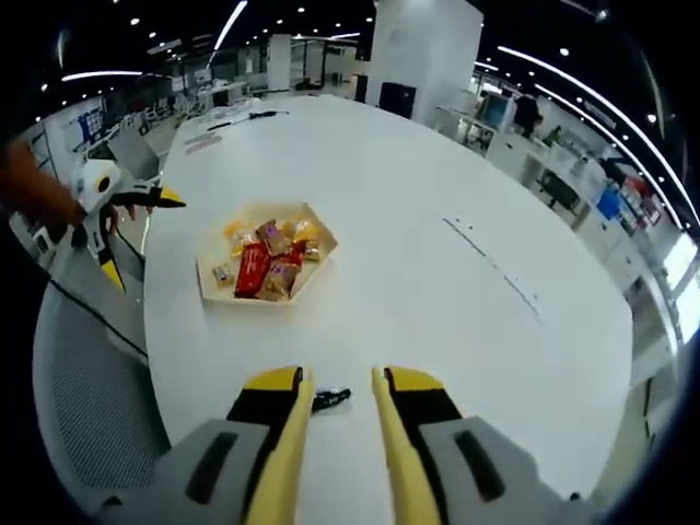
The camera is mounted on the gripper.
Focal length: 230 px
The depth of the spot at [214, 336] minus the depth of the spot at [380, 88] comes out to -212 centimetres.
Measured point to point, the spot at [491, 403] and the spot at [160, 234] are 63 centimetres apart.
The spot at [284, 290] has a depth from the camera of 26 centimetres.
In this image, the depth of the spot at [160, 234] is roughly 36 centimetres.
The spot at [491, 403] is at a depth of 21 centimetres.
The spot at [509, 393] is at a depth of 22 centimetres.
